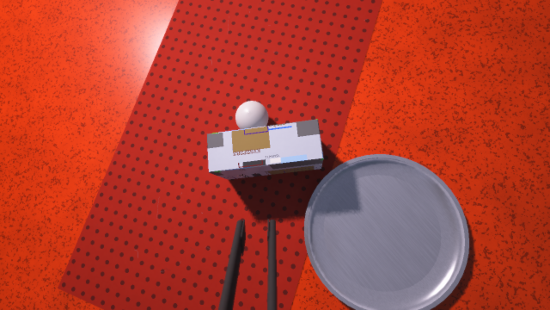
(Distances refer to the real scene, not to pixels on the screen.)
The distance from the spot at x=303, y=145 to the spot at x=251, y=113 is 8.6 cm.
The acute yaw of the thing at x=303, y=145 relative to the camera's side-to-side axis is 6°.
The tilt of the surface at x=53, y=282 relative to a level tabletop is 1°.
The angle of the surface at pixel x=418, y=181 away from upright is 72°.
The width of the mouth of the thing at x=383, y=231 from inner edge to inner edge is 17.4 cm.
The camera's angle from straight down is 13°.
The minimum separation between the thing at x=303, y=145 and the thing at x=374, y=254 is 1.1 cm.
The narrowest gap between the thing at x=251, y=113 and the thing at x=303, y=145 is 0.9 cm.
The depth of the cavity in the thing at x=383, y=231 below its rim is 1.2 cm.
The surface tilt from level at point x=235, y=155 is 0°.
